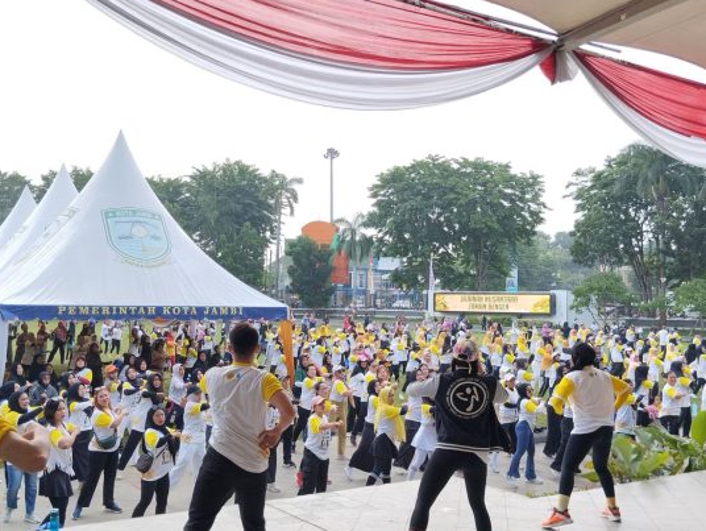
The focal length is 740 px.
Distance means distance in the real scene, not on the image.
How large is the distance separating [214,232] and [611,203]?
80.5 feet

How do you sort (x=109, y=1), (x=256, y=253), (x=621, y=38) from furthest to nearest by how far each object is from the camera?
1. (x=256, y=253)
2. (x=621, y=38)
3. (x=109, y=1)

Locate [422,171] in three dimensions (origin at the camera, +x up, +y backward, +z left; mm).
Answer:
(5426, -43146, -3992)

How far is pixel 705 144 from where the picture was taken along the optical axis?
5463 millimetres

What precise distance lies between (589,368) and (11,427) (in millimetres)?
3760

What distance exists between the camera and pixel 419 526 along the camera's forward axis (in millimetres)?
3861

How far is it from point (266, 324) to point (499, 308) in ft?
44.6

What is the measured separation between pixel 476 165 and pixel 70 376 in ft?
110

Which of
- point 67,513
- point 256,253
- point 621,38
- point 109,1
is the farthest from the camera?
point 256,253

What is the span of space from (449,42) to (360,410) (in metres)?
10.1

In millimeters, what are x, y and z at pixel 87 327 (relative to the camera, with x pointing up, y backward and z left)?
(-1999, -23540, 8561)

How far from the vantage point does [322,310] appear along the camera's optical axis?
46648 mm

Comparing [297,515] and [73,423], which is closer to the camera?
[297,515]

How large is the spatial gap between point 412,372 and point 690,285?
23108 millimetres

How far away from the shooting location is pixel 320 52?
3.71 m

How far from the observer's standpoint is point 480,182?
4202cm

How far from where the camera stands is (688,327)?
126ft

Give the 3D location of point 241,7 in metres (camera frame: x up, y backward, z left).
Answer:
(1.21, -3.43, 0.52)

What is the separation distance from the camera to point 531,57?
4.35 meters

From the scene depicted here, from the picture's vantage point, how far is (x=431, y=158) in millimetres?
43477

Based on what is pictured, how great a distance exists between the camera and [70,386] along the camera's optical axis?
31.3 feet

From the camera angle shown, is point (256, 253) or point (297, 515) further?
point (256, 253)
